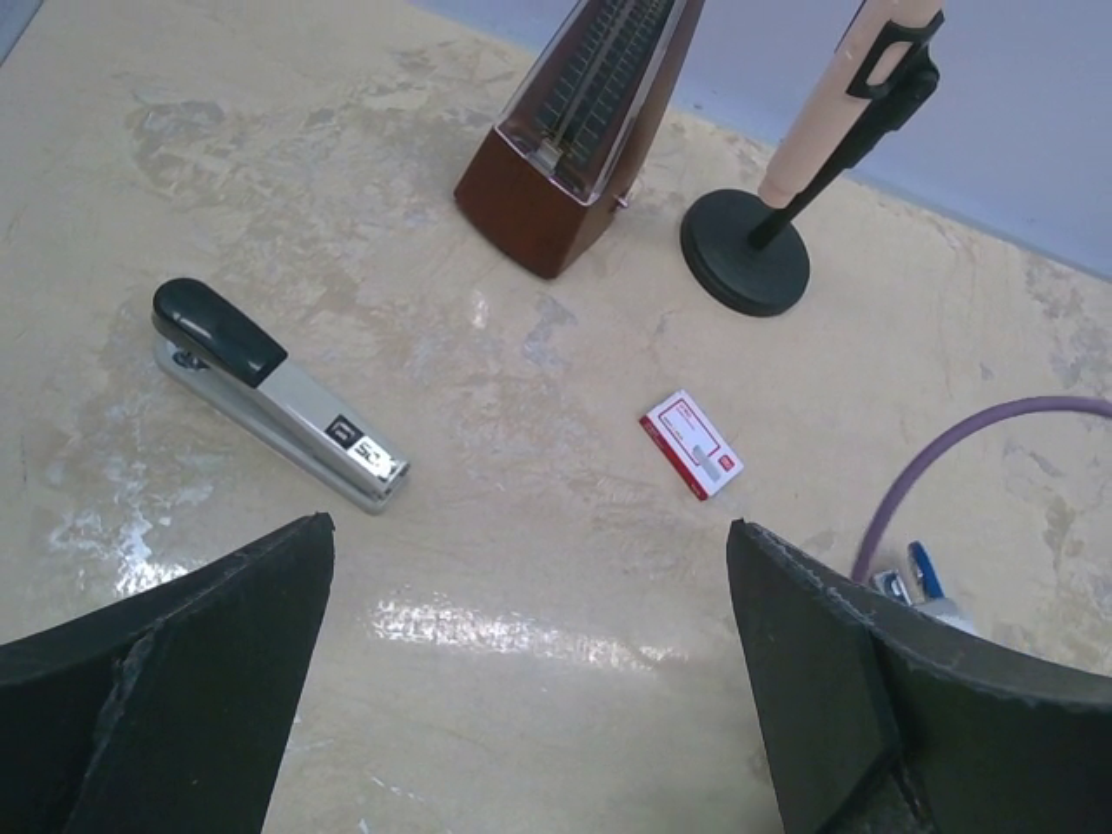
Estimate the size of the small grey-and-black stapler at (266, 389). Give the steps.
Physical span ≈ 14.3 cm
Endpoints: (153, 303), (396, 489)
Span in pixels = √((396 - 153)² + (489 - 303)²) = 306 px
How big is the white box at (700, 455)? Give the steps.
Physical span ≈ 6.7 cm
Endpoints: (660, 404), (724, 485)
Span in pixels = √((724 - 660)² + (485 - 404)²) = 103 px
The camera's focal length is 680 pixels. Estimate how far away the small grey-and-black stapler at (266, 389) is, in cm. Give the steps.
Distance from the camera = focal length · physical span / span in pixels = 680 · 14.3 / 306 = 31.8 cm
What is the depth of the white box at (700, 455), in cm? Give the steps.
Distance from the camera = focal length · physical span / span in pixels = 680 · 6.7 / 103 = 44.2 cm
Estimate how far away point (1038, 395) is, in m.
0.62
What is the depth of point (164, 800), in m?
0.08
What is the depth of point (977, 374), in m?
0.60
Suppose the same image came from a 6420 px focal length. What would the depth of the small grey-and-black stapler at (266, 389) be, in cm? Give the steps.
Distance from the camera = focal length · physical span / span in pixels = 6420 · 14.3 / 306 = 300.0 cm
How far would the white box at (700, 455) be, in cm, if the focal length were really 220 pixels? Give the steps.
Distance from the camera = focal length · physical span / span in pixels = 220 · 6.7 / 103 = 14.3 cm
